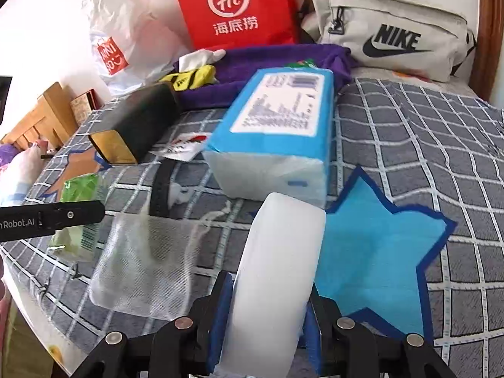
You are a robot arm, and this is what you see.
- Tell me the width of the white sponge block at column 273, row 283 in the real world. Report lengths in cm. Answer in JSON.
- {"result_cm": 3.4}
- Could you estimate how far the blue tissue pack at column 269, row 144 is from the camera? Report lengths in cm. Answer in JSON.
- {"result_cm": 15.3}
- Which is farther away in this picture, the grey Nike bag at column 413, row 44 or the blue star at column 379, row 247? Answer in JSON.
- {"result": "grey Nike bag"}
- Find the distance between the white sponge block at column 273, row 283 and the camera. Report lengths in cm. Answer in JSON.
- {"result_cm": 9.8}
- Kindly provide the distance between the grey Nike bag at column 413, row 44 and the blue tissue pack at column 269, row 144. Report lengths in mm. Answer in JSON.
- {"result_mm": 398}
